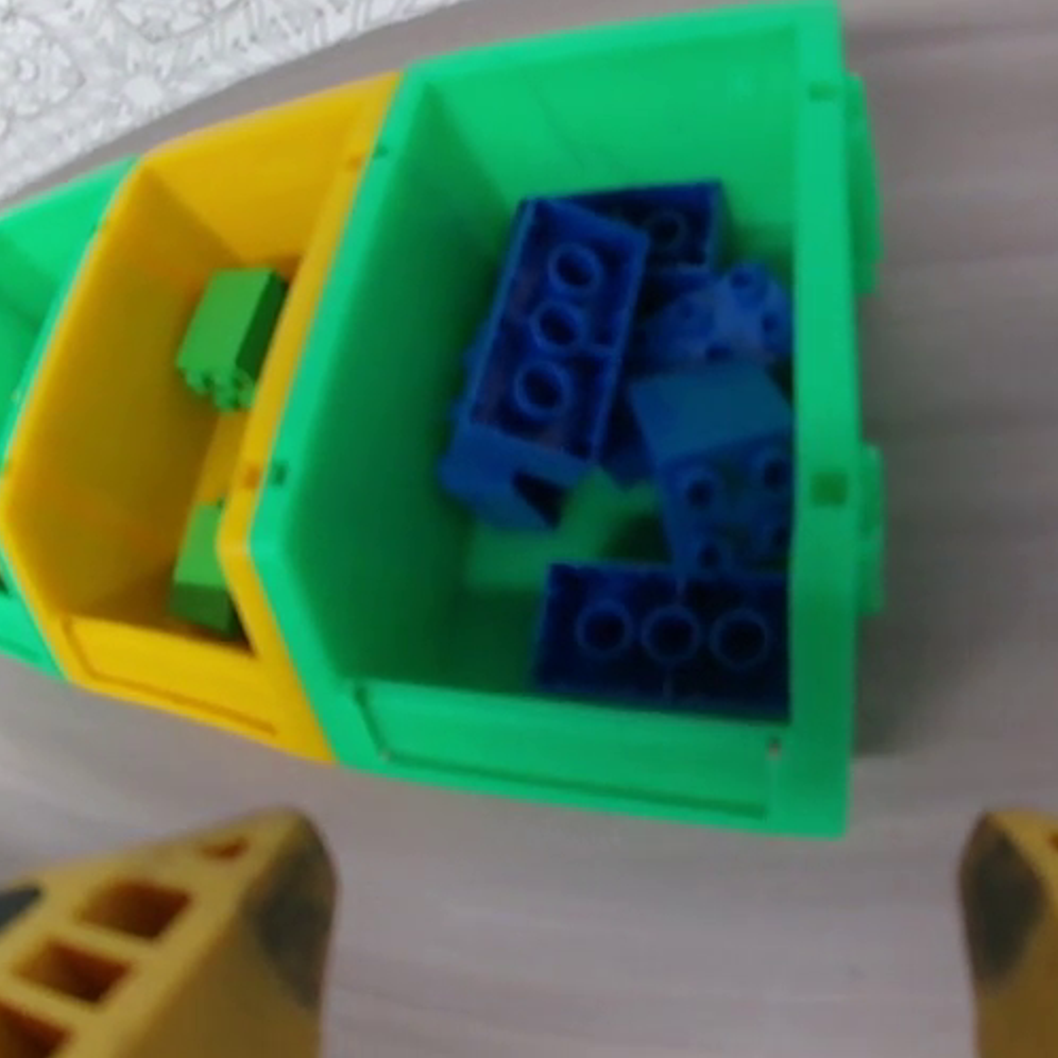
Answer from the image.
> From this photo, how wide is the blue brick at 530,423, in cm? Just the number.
3.5
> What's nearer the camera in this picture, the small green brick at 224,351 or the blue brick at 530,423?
blue brick
